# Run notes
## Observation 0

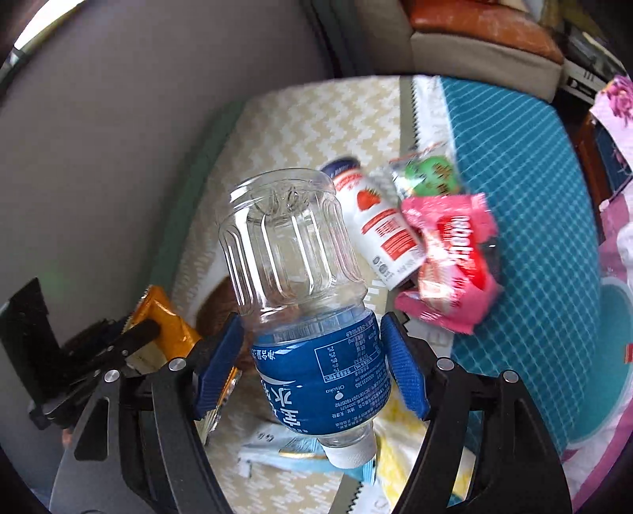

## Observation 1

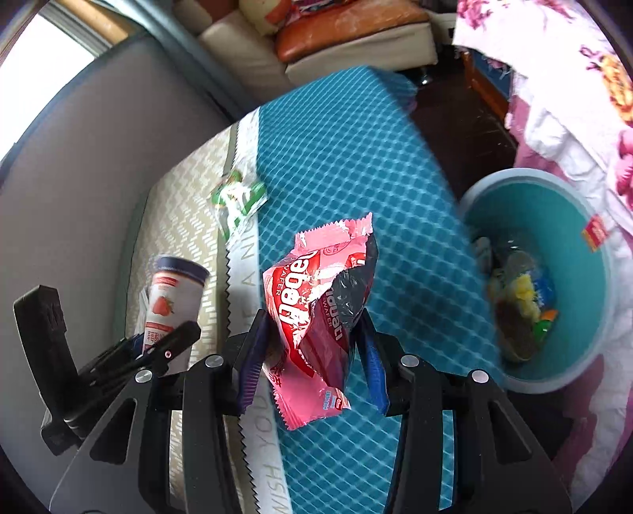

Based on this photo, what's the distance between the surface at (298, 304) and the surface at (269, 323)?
2.4 cm

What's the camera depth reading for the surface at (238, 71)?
74.2 cm

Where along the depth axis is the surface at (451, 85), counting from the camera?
80.0 cm

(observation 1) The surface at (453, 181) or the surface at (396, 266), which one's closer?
The surface at (396, 266)

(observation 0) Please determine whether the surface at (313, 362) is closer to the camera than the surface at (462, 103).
Yes

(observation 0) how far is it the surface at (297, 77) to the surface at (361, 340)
87.0 cm

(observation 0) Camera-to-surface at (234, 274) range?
10.8 cm

